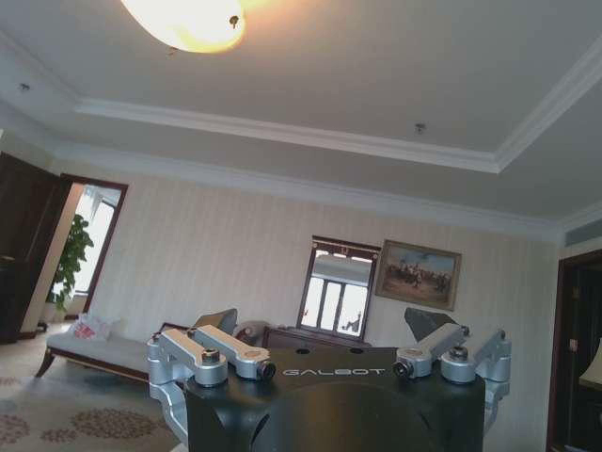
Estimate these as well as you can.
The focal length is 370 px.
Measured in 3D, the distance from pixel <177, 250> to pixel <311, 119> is 2.12 m.
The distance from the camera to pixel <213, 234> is 4.07 m.
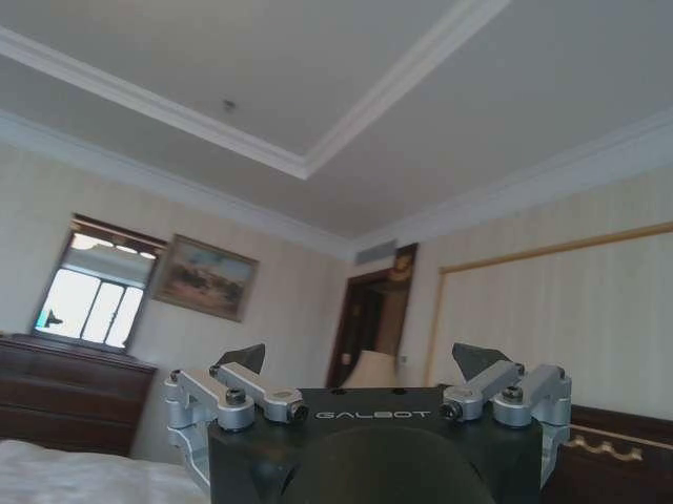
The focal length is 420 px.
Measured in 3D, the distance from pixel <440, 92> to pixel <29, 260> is 3.12 m.
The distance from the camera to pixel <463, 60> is 1.80 m.
